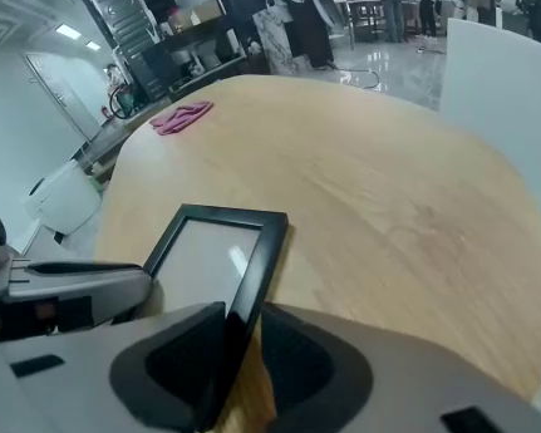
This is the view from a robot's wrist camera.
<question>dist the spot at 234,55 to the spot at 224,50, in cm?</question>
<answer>35.7</answer>
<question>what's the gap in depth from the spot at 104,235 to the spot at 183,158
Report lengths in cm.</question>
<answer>6.5</answer>
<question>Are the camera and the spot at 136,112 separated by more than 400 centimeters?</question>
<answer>No.</answer>
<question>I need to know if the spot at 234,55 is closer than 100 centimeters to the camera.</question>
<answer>No.</answer>
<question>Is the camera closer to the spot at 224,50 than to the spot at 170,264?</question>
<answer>No.</answer>
